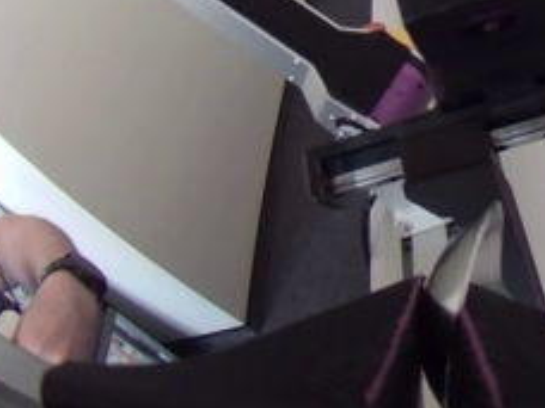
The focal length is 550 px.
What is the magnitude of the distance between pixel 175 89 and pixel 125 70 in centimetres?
21.4

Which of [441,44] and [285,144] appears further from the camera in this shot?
[285,144]

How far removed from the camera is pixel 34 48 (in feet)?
4.039

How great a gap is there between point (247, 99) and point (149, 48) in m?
0.501

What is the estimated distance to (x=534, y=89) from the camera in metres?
0.150

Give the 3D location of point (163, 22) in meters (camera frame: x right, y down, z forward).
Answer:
(-0.381, -0.570, 1.696)

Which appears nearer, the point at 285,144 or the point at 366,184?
the point at 366,184

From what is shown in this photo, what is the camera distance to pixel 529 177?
1.411 feet

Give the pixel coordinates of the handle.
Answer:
(460, 261)

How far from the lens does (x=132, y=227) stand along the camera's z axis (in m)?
1.379

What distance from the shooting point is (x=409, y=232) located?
1.416 ft

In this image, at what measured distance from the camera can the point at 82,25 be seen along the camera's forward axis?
1.383 metres

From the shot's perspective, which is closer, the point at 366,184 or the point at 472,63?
the point at 472,63

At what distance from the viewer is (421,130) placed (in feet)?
0.569

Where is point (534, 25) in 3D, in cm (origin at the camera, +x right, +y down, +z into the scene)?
(7.2, -5.1, 13.4)

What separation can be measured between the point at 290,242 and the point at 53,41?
0.918m

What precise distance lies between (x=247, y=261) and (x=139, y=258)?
41.8 cm

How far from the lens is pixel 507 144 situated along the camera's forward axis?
6.78 inches
